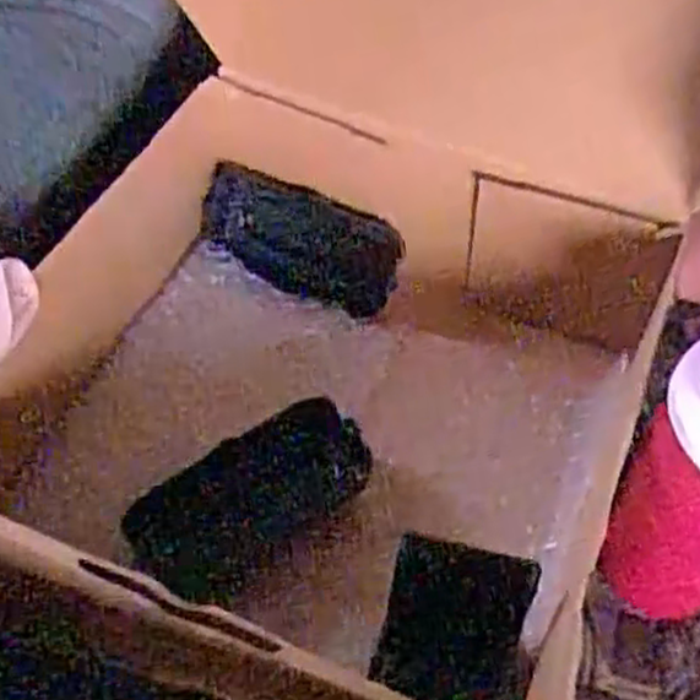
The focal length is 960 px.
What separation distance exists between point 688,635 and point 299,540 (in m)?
0.18

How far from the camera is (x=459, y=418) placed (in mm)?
503

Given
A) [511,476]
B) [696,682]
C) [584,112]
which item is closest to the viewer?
[696,682]

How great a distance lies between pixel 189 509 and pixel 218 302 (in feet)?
0.46

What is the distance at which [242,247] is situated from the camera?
0.53 metres

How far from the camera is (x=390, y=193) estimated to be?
542 mm

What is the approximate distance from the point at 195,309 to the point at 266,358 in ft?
0.15

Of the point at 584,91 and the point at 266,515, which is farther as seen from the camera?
the point at 584,91

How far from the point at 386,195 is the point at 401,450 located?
0.480ft

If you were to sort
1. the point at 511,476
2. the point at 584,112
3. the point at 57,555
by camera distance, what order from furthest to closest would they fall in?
1. the point at 584,112
2. the point at 511,476
3. the point at 57,555

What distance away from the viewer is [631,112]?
0.54 metres

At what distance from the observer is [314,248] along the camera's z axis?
530mm

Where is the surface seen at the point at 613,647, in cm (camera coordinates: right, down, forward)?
(11.6, 13.1, 42.3)

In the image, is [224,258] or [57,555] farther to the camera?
[224,258]

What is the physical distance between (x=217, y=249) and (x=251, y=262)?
0.02 metres

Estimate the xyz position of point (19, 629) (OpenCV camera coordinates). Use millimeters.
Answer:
(-117, 99, 348)

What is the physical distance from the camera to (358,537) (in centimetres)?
43.0

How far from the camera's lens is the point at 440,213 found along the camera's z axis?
0.56 metres

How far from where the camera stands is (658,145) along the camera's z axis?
565mm

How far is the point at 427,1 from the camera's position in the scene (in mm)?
394

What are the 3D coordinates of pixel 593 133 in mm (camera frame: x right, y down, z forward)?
(139, -124, 543)

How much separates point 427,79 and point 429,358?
0.15 m

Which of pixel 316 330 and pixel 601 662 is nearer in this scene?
pixel 601 662
